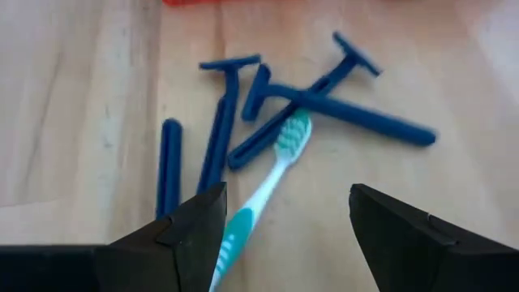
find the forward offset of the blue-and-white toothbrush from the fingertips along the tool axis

5.6 centimeters

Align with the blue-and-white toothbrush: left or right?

right

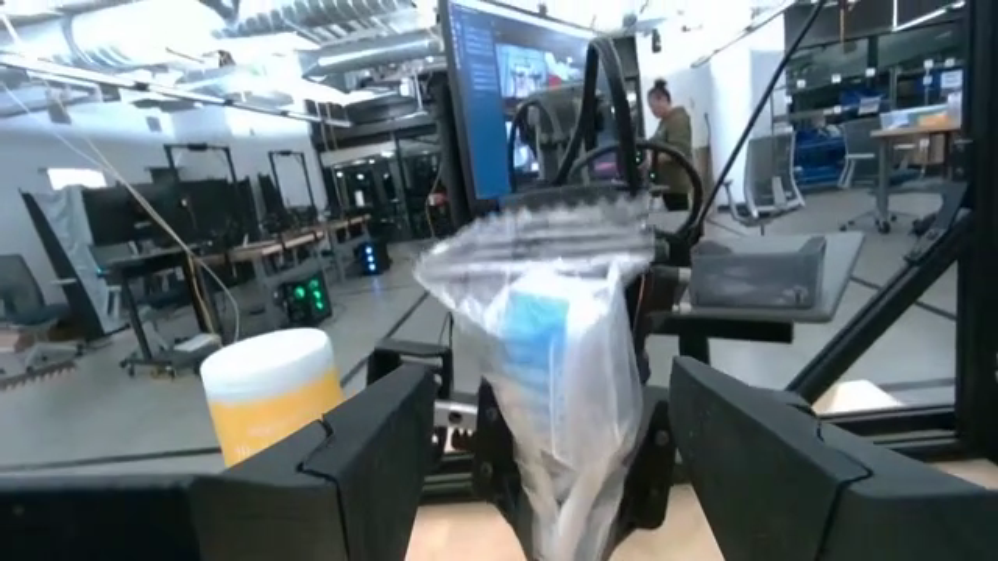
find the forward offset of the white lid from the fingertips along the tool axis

26.8 centimeters

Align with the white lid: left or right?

left

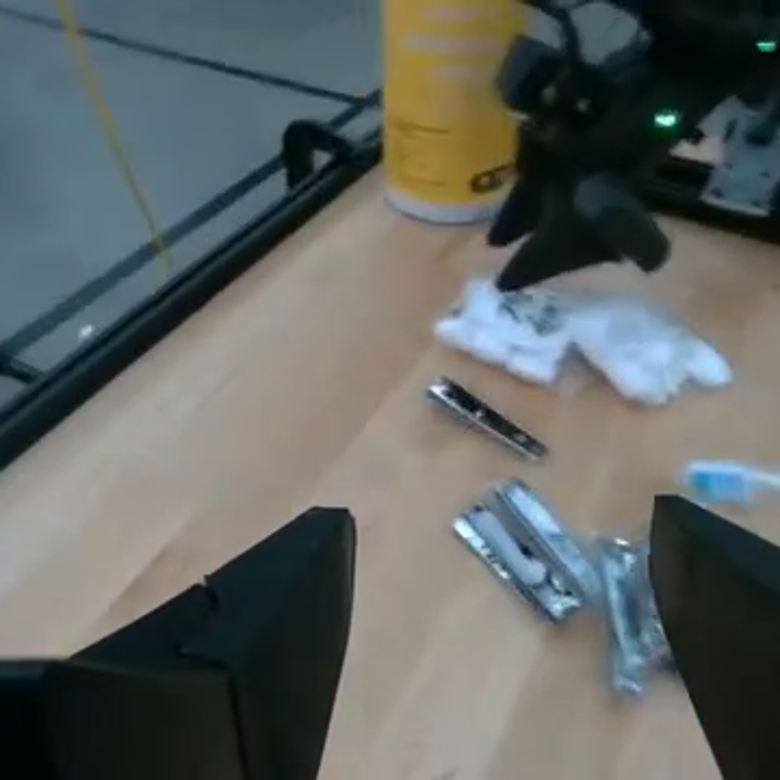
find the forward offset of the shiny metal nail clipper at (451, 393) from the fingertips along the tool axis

29.8 centimeters

